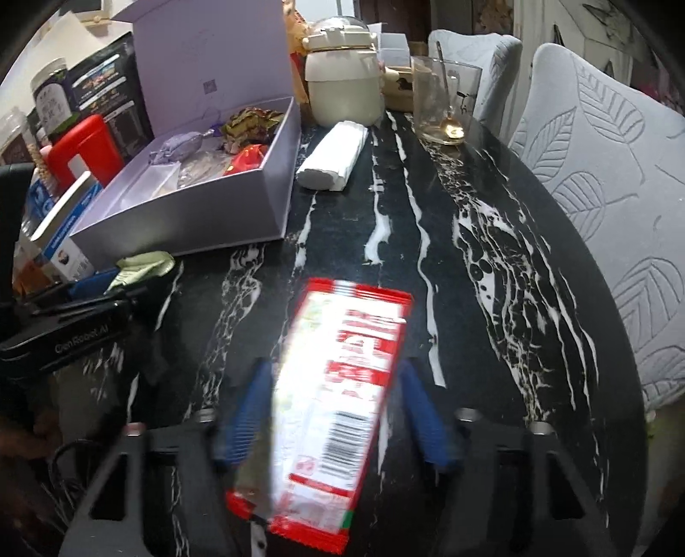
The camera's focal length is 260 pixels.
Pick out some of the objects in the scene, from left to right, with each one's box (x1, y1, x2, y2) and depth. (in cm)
- gold snack wrapper: [221, 108, 284, 154], 23.3 cm
- red candy wrapper: [223, 144, 268, 176], 21.6 cm
- white tissue pack: [296, 121, 368, 191], 20.9 cm
- glass mug: [411, 56, 482, 145], 24.2 cm
- metal spoon: [436, 41, 465, 140], 25.3 cm

